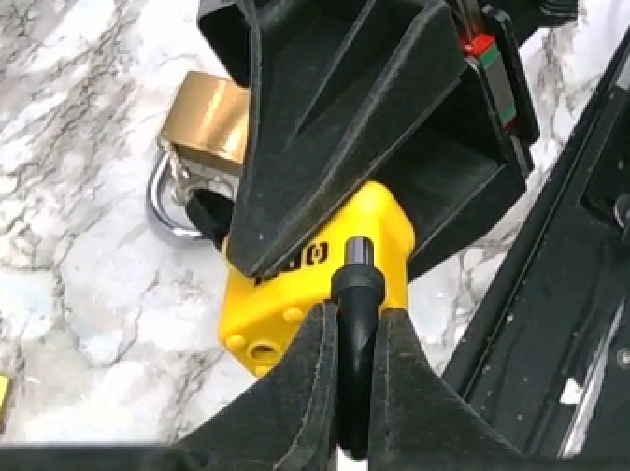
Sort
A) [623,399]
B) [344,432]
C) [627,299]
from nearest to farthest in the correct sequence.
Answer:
[344,432] < [623,399] < [627,299]

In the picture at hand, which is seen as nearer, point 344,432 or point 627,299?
point 344,432

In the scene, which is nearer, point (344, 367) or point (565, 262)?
point (344, 367)

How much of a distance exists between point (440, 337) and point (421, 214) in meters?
0.211

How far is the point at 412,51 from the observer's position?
173mm

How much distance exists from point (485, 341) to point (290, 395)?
0.333 m

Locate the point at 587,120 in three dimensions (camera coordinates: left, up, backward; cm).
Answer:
(-18.7, 7.9, -48.6)

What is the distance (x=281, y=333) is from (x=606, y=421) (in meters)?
0.296

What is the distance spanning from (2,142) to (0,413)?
0.147m

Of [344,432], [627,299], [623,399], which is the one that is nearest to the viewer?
[344,432]

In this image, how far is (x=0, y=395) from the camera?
352 mm

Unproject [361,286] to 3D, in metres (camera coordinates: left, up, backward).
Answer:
(-0.009, -0.010, -0.142)

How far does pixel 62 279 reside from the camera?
389 millimetres

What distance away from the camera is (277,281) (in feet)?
0.577

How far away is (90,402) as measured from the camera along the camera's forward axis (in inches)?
14.45

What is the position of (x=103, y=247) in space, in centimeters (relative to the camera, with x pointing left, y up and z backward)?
(11.0, -0.6, -39.9)

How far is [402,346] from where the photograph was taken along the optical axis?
0.118 meters

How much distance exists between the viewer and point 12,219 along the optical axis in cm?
39.7

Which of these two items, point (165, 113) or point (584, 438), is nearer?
point (584, 438)

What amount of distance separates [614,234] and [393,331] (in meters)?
0.374

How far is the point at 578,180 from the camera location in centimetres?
46.3

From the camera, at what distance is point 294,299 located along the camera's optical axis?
0.559 feet

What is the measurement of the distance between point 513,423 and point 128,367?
206 millimetres
